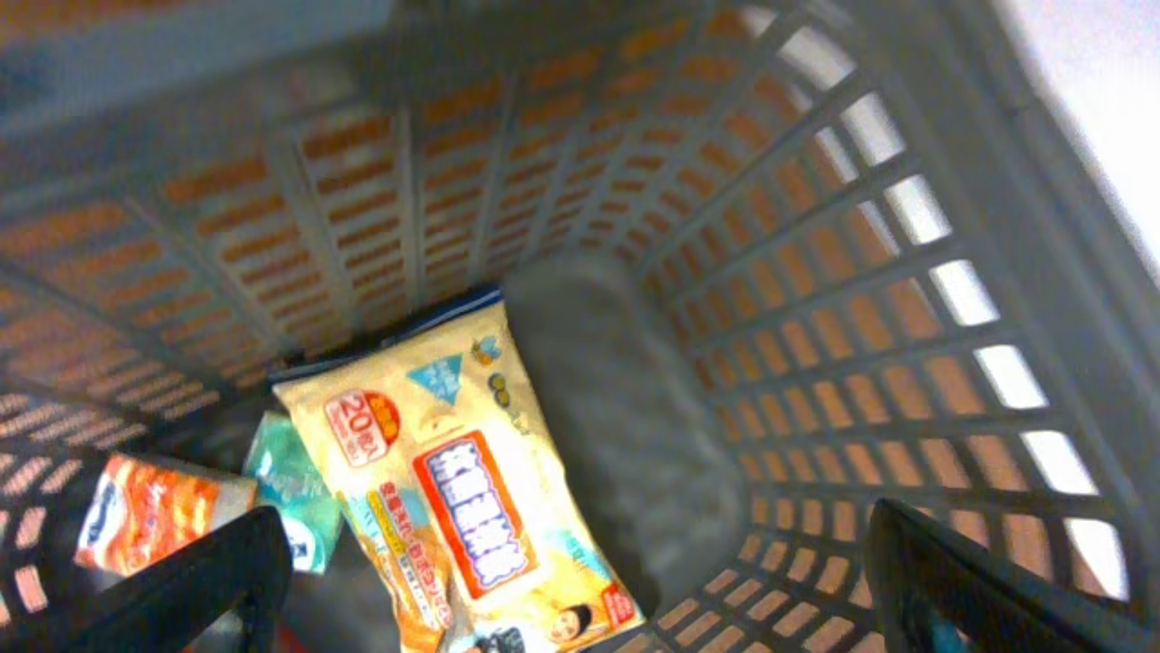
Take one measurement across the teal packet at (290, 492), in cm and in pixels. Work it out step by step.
Physical size ≈ 7.3 cm
Endpoints: (257, 435), (329, 557)
Size in the image = √((329 − 257)² + (557 − 435)²) = 142 px
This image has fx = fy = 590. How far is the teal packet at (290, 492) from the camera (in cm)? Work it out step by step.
Distance from the camera = focal length × physical size ÷ size in the image = 590 × 7.3 ÷ 142 = 30.3 cm
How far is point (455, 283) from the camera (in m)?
0.332
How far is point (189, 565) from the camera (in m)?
0.073
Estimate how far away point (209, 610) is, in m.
0.076
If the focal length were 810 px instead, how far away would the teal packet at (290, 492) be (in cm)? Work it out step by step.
Distance from the camera = focal length × physical size ÷ size in the image = 810 × 7.3 ÷ 142 = 41.6 cm
